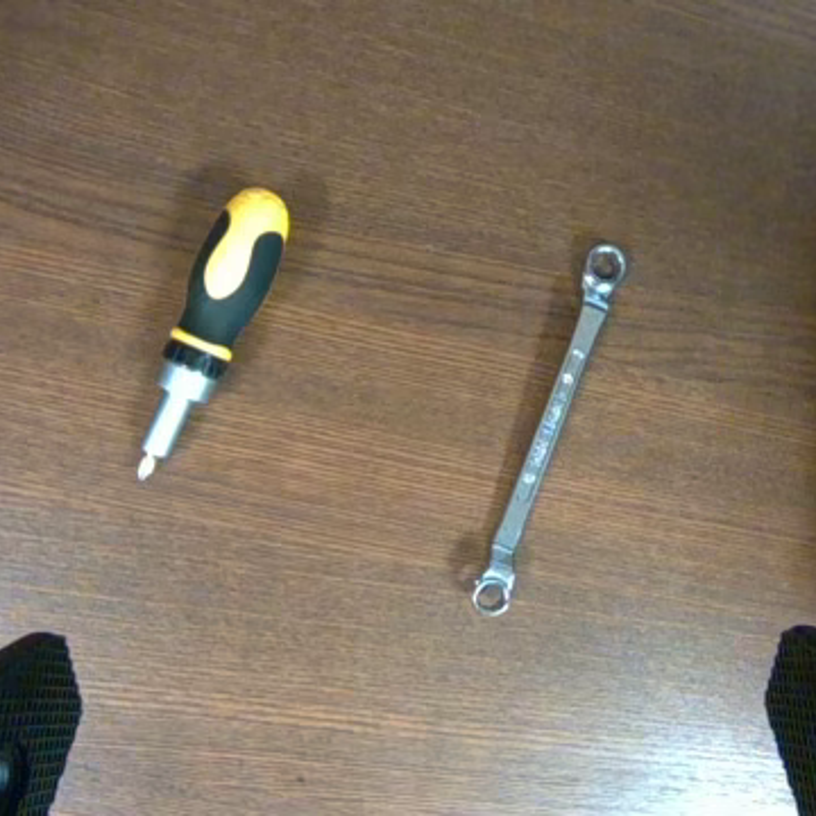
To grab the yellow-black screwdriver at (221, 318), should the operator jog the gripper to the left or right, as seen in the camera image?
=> left
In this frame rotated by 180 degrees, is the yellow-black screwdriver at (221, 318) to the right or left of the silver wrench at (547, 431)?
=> right
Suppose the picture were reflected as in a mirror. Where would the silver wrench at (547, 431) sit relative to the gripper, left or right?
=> left
